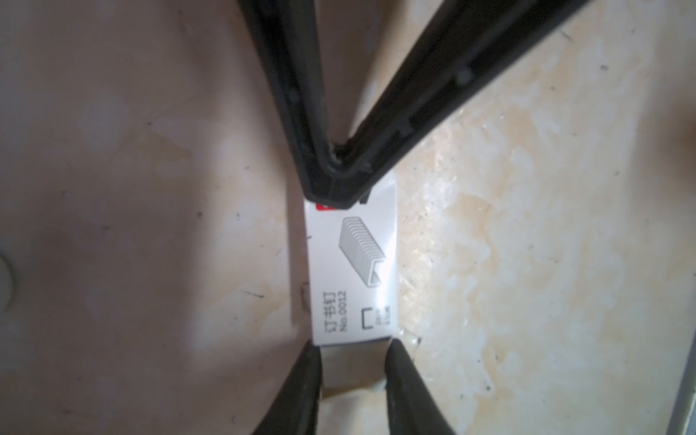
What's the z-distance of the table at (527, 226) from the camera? 4.2in
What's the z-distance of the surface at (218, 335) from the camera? 3.6in
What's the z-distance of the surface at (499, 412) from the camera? 4.6in
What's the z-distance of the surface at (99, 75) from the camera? 3.0in
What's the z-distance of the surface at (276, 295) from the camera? 3.7in
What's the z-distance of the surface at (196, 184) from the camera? 3.3in
